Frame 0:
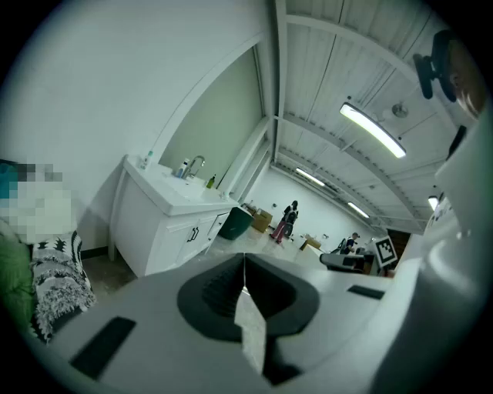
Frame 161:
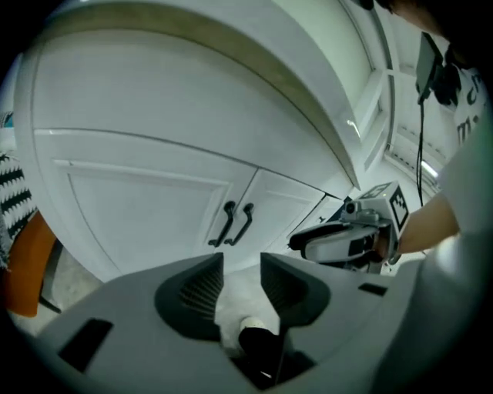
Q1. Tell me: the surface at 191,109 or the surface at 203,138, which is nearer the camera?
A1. surface at 191,109

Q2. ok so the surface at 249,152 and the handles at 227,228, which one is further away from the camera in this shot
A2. handles at 227,228

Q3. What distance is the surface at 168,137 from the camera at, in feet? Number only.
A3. 0.3

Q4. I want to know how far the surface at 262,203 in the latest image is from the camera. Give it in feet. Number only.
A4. 0.7

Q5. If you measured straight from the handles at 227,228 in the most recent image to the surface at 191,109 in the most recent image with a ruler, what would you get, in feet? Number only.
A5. 0.5

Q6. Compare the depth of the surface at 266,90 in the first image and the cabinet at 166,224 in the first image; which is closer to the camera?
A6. cabinet at 166,224 in the first image

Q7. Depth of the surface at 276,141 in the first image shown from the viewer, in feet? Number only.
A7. 11.2

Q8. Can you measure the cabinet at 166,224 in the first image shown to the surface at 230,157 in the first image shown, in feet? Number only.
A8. 6.1

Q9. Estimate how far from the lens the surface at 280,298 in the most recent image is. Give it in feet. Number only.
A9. 0.2

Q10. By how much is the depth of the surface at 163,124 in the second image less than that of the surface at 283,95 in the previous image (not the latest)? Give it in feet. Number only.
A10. 4.8

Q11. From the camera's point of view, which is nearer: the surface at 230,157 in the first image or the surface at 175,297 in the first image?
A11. surface at 175,297 in the first image

